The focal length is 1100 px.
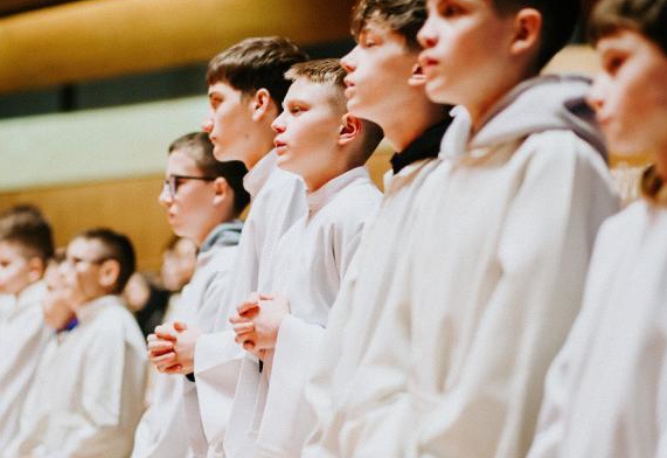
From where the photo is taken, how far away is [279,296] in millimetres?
2779

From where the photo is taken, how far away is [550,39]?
2023 mm

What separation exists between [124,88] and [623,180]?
583cm

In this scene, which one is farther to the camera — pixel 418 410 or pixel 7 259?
pixel 7 259

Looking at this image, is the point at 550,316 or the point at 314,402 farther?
the point at 314,402

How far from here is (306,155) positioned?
2910 mm

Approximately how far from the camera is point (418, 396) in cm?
194

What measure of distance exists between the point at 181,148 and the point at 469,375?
7.26ft

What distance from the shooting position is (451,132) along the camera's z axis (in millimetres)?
2098

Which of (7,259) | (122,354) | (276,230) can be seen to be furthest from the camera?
(7,259)

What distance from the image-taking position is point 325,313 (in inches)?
108

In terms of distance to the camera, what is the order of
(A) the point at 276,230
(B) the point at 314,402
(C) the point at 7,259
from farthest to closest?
1. (C) the point at 7,259
2. (A) the point at 276,230
3. (B) the point at 314,402

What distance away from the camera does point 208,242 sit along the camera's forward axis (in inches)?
144

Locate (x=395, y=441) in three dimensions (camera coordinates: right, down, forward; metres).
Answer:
(0.11, 0.38, 1.95)

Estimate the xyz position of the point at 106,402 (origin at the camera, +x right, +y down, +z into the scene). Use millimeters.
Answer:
(-900, 689, 4359)

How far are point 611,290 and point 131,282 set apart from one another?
593cm

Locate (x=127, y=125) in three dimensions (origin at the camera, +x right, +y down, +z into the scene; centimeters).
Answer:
(-158, -79, 850)

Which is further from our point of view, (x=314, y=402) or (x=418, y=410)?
(x=314, y=402)

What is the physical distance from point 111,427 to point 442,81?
2748 mm

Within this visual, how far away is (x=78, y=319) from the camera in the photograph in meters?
4.63

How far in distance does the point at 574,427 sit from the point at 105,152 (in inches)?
293

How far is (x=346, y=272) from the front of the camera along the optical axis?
2.53 meters

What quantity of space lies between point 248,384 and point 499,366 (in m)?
1.26
